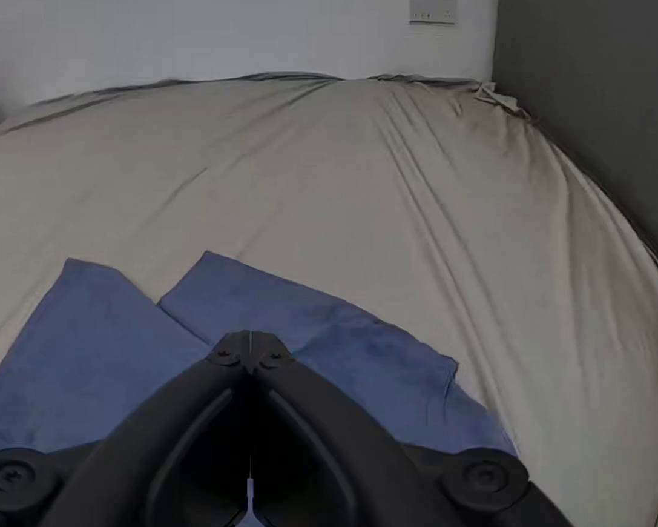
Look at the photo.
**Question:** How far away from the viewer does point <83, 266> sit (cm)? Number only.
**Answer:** 44.1

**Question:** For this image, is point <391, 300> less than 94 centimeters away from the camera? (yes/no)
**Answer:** Yes

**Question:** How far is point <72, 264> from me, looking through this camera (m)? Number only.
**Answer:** 0.440

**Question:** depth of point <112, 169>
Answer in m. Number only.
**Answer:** 0.627

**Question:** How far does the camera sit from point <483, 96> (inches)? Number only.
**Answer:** 38.1

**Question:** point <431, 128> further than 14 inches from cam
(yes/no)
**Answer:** Yes

